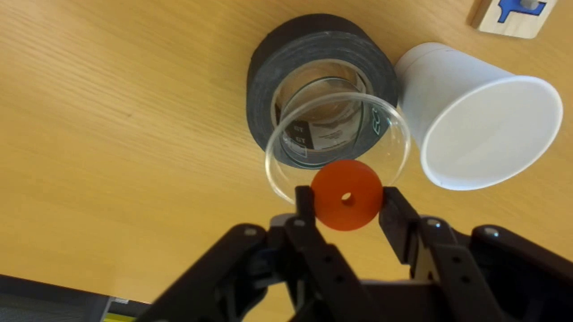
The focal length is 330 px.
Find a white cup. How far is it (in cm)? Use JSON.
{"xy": [484, 113], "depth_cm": 25.2}
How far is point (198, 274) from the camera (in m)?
0.096
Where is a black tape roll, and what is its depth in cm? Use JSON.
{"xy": [319, 36], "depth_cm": 22.3}
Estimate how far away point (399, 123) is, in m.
0.200
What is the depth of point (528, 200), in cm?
41.8
